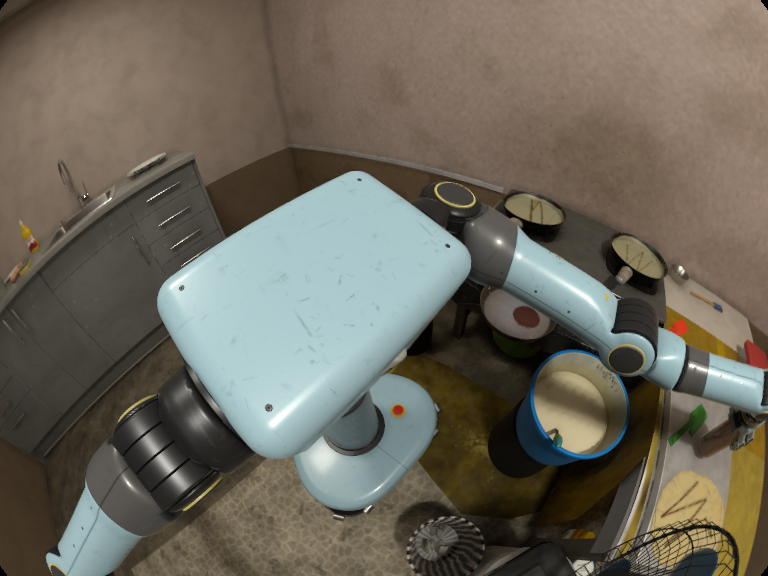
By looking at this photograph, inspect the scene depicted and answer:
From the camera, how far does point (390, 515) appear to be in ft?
2.570

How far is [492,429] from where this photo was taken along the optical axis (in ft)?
3.207

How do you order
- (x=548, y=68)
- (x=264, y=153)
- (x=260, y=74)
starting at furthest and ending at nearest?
(x=264, y=153) → (x=260, y=74) → (x=548, y=68)

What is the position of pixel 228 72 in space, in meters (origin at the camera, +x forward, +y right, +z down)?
(1.389, -1.090, -1.511)

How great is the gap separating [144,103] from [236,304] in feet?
6.544

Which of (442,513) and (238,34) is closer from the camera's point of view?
(442,513)

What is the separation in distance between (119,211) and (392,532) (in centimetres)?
178.3

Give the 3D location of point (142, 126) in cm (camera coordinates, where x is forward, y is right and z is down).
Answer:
(113.7, -152.8, -102.2)

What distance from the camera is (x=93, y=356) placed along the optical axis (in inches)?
38.46

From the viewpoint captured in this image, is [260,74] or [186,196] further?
[260,74]

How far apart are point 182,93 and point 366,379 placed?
2.134 metres

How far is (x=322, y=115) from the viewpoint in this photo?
5.408 ft

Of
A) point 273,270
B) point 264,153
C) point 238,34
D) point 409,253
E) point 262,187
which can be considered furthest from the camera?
point 262,187

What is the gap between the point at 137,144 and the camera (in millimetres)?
1168

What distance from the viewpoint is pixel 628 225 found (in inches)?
33.30

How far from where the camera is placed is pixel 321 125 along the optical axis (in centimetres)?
171.6

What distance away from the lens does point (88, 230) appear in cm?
80.6

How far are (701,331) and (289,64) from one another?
265.1cm

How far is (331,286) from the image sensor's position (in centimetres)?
24.9

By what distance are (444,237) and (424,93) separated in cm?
120.2

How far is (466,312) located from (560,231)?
0.517 meters

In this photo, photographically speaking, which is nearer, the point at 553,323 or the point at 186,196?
the point at 553,323

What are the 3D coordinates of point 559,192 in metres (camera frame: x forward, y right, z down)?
(1.006, 0.743, -0.404)
